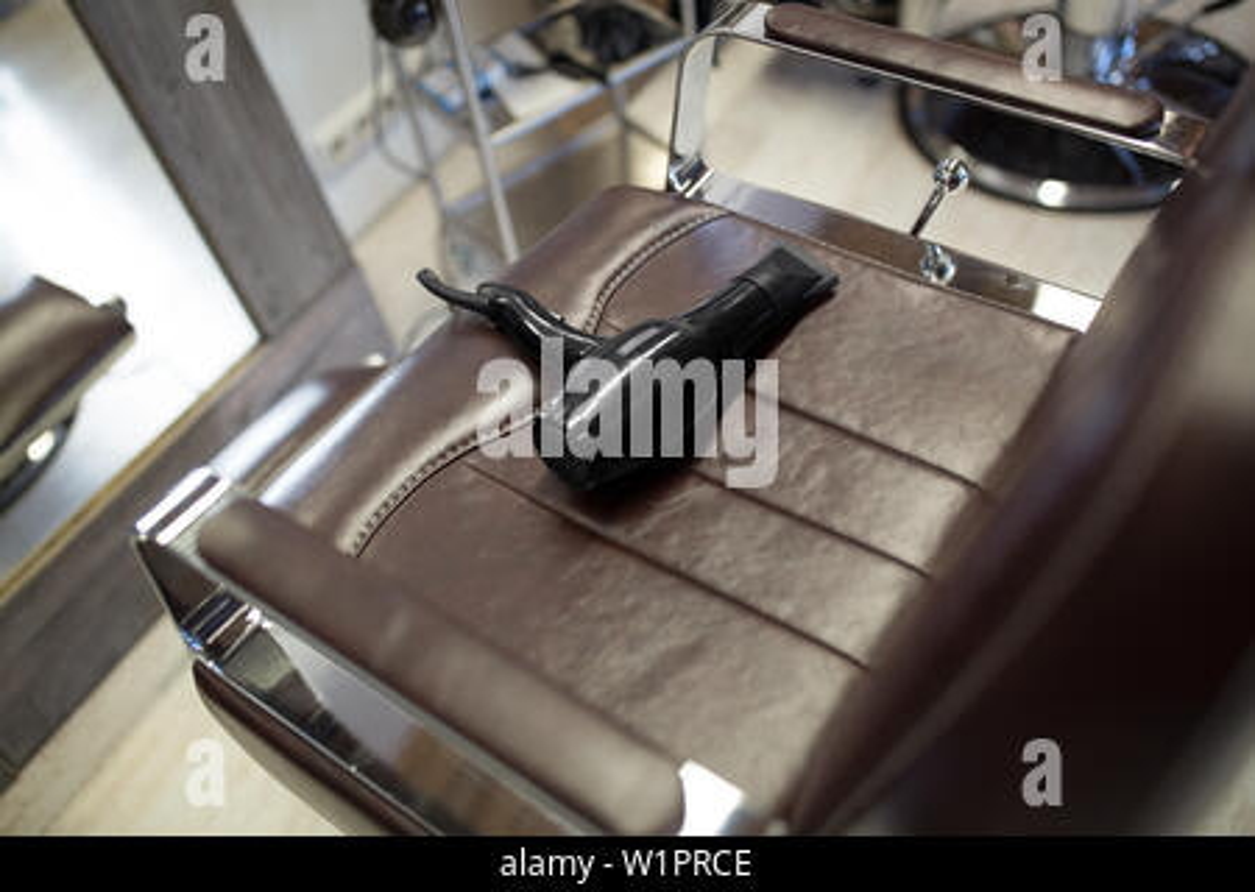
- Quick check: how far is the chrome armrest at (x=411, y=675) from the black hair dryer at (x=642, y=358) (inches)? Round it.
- 11 inches
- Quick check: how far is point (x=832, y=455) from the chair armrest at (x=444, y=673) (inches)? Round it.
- 13 inches
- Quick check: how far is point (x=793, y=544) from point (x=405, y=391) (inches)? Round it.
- 12 inches
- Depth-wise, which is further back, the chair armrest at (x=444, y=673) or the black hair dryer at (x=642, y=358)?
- the black hair dryer
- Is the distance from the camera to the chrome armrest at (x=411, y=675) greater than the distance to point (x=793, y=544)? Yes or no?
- no
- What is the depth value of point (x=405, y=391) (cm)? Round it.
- 102 centimeters
